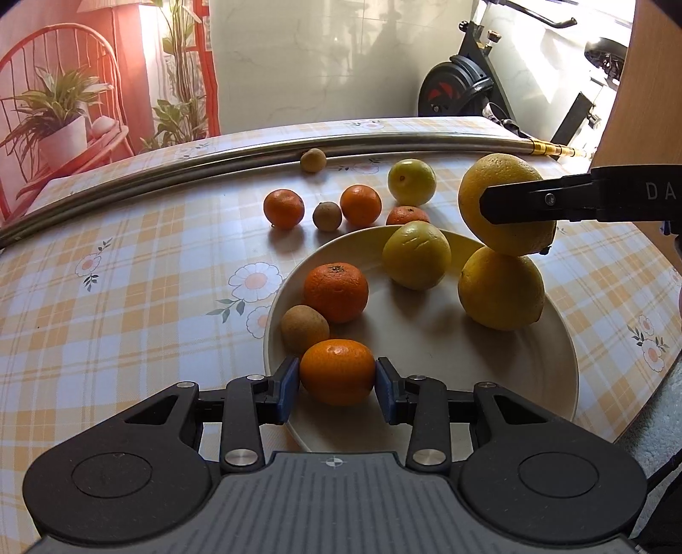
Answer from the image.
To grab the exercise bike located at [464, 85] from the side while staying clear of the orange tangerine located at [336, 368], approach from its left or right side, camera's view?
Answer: right
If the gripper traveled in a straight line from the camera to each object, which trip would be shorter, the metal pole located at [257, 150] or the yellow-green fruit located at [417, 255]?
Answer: the yellow-green fruit
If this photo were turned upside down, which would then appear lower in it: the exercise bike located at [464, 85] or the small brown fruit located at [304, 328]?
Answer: the exercise bike
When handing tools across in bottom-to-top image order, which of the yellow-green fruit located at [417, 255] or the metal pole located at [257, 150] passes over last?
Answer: the metal pole
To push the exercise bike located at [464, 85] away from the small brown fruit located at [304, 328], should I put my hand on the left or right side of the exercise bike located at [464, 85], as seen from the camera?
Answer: left
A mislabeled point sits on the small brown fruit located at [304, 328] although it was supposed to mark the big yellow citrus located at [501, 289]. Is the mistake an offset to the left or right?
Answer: left
